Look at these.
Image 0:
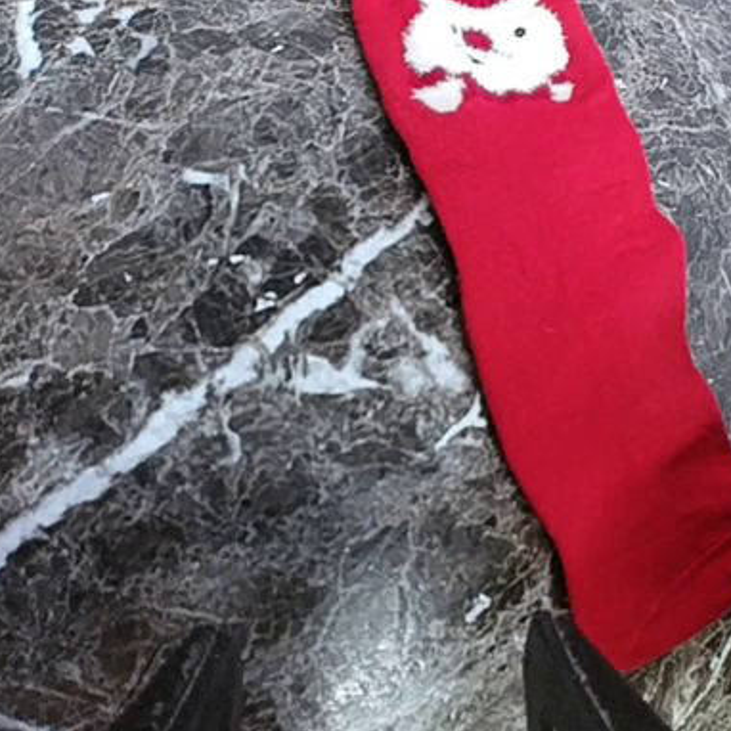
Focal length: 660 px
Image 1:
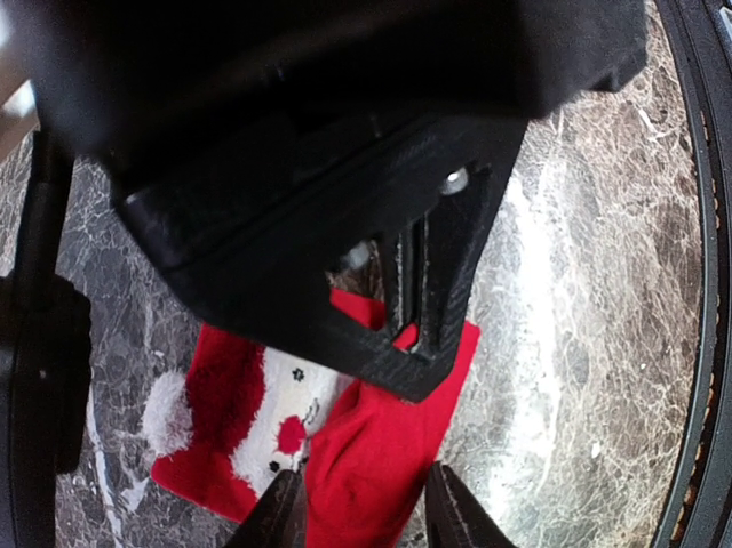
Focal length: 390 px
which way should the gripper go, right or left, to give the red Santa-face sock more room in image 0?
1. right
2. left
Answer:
2
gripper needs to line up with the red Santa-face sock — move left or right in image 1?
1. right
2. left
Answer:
2
